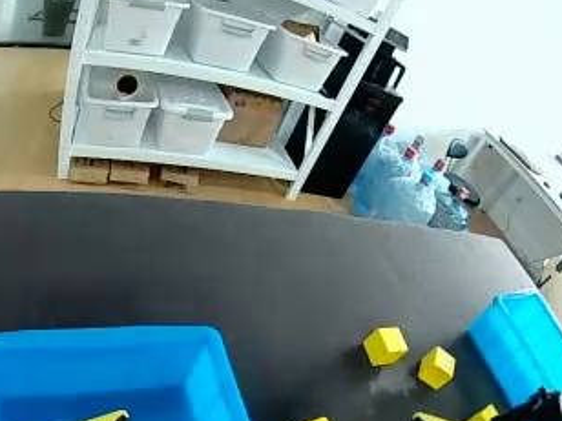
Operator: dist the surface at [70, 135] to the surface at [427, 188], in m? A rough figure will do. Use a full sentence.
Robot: The direct distance between the surface at [70, 135] and the surface at [427, 188] works out to 1.60 metres.
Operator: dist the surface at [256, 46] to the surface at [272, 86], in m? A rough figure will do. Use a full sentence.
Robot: The direct distance between the surface at [256, 46] and the surface at [272, 86] works out to 0.18 metres.
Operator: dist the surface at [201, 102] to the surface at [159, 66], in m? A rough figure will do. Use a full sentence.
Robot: The direct distance between the surface at [201, 102] and the surface at [159, 66] works out to 0.27 metres.
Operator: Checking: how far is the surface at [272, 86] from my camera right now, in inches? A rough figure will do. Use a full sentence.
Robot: The distance from the camera to the surface at [272, 86] is 59 inches.
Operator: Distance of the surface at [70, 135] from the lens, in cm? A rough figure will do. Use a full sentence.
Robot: From the viewpoint of this photo, the surface at [70, 135] is 133 centimetres away.
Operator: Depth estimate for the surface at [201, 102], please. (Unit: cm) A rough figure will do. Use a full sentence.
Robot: The surface at [201, 102] sits 151 centimetres from the camera.
